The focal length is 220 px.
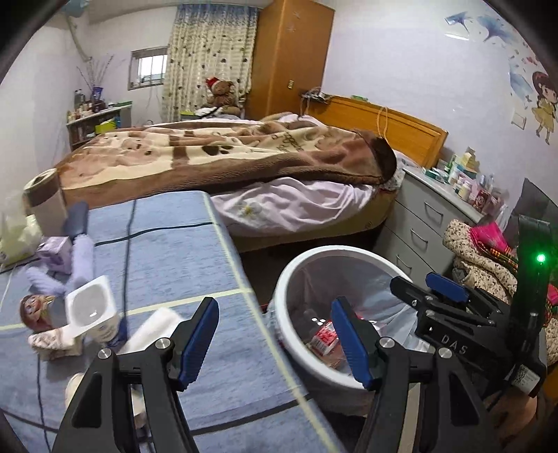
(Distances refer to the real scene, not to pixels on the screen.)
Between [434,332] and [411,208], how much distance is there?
828 mm

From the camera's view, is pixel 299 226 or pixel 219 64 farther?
pixel 219 64

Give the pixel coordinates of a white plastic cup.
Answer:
(91,305)

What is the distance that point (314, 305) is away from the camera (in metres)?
0.386

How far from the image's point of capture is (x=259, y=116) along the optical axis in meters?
1.905

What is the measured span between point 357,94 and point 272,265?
152.5 centimetres

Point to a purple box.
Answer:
(56, 251)

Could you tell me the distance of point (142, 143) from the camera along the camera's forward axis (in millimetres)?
861

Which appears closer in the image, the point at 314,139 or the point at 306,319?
the point at 306,319

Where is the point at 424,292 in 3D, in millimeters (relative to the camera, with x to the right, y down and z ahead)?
(117, 38, 138)

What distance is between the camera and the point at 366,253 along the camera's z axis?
0.346 metres

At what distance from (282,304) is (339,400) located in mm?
145

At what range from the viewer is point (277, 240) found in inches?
26.74

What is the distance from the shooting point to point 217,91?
1.916 m

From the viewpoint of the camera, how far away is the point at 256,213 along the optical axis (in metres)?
0.588

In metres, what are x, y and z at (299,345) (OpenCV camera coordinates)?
(0.023, 0.108, 0.209)

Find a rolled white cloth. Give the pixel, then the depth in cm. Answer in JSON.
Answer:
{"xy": [150, 331], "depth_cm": 18.0}

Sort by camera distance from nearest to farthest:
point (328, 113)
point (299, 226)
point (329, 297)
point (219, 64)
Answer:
point (329, 297) → point (299, 226) → point (328, 113) → point (219, 64)

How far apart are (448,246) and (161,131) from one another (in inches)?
60.30

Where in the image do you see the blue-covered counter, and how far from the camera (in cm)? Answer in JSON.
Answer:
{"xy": [181, 251], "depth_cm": 29.7}

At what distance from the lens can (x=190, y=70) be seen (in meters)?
1.665
